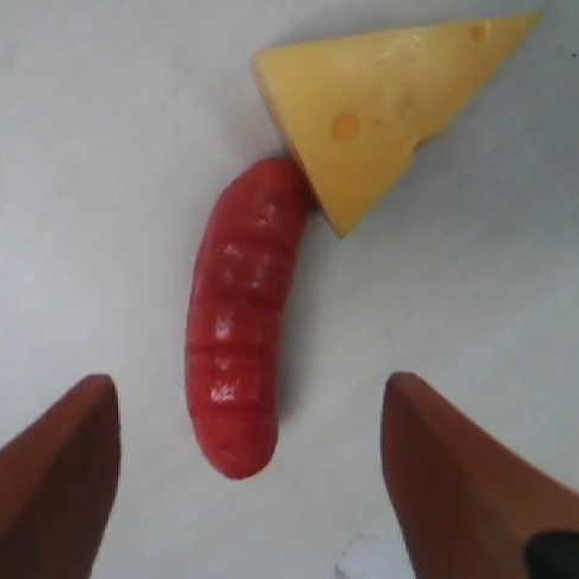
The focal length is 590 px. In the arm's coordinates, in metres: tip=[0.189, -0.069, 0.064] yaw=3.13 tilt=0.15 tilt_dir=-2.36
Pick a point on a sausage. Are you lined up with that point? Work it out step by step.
Sausage: at (240, 326)
Going straight down, the gripper lands at: (232, 341)
Error right in the picture ≈ 0.003 m
Error up in the picture ≈ 0.004 m
Picture right, in the arm's axes = (cos(yaw), sin(yaw)) = (cos(3.13), sin(3.13)) = (-1.000, 0.012)
Picture up, in the arm's axes = (-sin(yaw), cos(yaw)) = (-0.012, -1.000)
Move = error right * picture right + error up * picture up = 0.003 * (-1.000, 0.012) + 0.004 * (-0.012, -1.000) = (-0.003, -0.004) m
Target = tip + move = (0.189, -0.069) + (-0.003, -0.004) = (0.186, -0.073) m
Distance to move = sqrt((-0.003)^2 + (-0.004)^2) = 0.005 m
Lined up (within 0.02 m)? 0.005 < 0.02, so yes
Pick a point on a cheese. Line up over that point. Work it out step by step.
Cheese: at (378, 109)
Going straight down, the gripper lands at: (232, 341)
Error right in the picture ≈ 0.036 m
Error up in the picture ≈ 0.061 m
Picture right, in the arm's axes = (cos(yaw), sin(yaw)) = (cos(3.13), sin(3.13)) = (-1.000, 0.012)
Picture up, in the arm's axes = (-sin(yaw), cos(yaw)) = (-0.012, -1.000)
Move = error right * picture right + error up * picture up = 0.036 * (-1.000, 0.012) + 0.061 * (-0.012, -1.000) = (-0.037, -0.061) m
Target = tip + move = (0.189, -0.069) + (-0.037, -0.061) = (0.152, -0.130) m
Distance to move = sqrt((-0.037)^2 + (-0.061)^2) = 0.071 m
Lined up before moving (within 0.02 m)? 0.071 >= 0.02, so no
